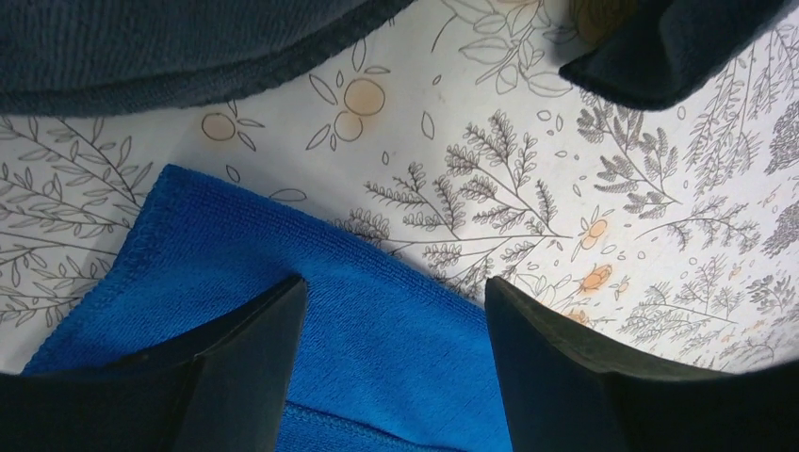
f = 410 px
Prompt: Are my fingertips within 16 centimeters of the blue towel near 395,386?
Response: yes

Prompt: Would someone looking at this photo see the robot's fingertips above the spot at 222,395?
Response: yes

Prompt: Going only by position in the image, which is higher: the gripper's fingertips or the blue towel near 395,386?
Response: the gripper's fingertips

